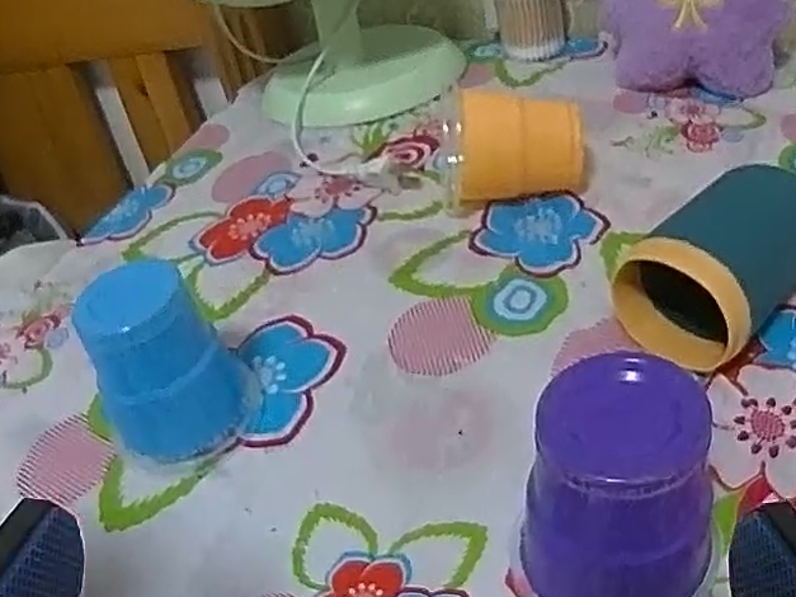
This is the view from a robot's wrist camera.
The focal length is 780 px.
The wider of the purple cup near column 617, row 513 and the purple plush toy in real life is the purple plush toy.
Relative to the purple plush toy, the purple cup near column 617, row 513 in camera depth is closer.
The blue cup near column 173, row 388, when compared with the purple cup near column 617, row 513 in the photo, sits on the left.
The horizontal direction the purple plush toy must move in the image to reach the blue cup near column 173, row 388 is left.
In this shot, the vertical image direction of the blue cup near column 173, row 388 with respect to the purple plush toy is down.
